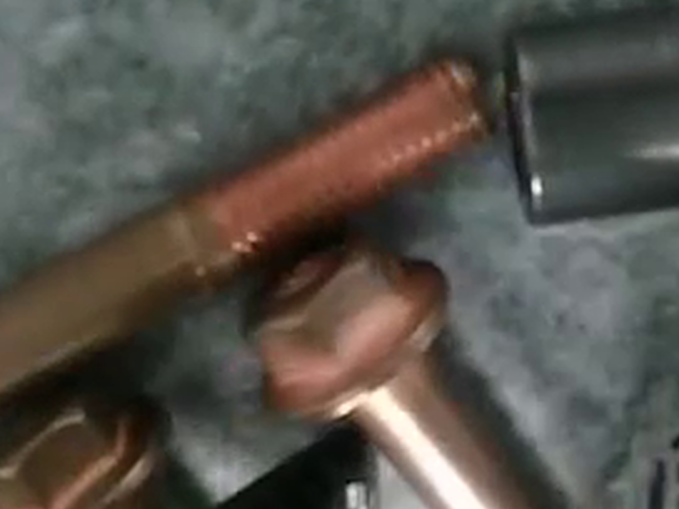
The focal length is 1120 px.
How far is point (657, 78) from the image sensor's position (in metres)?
0.09

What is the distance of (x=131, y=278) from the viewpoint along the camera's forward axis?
0.10 meters

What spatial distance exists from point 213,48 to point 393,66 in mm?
16

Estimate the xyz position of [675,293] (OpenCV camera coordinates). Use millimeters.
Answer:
(33, 4, 108)

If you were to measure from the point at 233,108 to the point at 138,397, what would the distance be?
3.1 cm

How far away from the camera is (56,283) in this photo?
0.337 ft

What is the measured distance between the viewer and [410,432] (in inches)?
4.20

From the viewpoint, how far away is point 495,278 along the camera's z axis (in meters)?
0.11

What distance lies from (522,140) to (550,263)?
0.02 metres

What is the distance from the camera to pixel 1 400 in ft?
0.34

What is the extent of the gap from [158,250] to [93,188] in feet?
0.03

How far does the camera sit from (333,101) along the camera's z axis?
4.05 inches

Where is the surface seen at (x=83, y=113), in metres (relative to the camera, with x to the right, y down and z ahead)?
(-0.023, -0.013, 0.104)

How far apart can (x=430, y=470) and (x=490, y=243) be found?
23 millimetres

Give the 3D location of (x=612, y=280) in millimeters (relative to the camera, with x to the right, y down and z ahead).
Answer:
(26, 3, 107)

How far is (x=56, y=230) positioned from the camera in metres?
0.11

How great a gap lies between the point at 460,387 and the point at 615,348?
1.6 cm

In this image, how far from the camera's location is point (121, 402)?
0.363 feet
